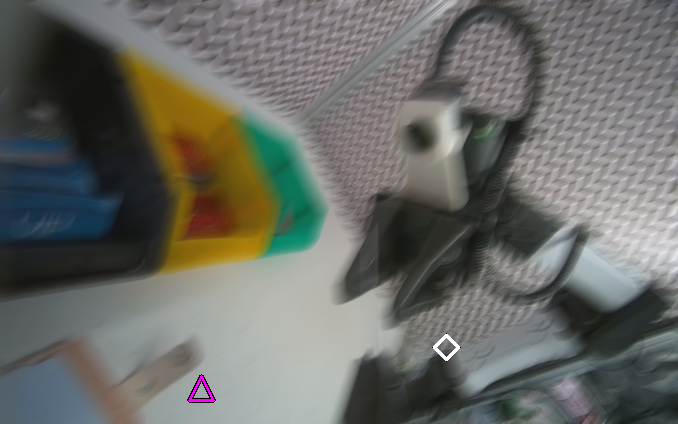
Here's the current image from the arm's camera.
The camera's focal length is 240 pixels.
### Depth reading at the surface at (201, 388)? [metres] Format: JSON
{"estimate_m": 0.215}

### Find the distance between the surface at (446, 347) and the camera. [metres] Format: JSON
{"estimate_m": 0.772}

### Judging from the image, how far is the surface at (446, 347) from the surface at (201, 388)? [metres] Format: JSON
{"estimate_m": 0.741}

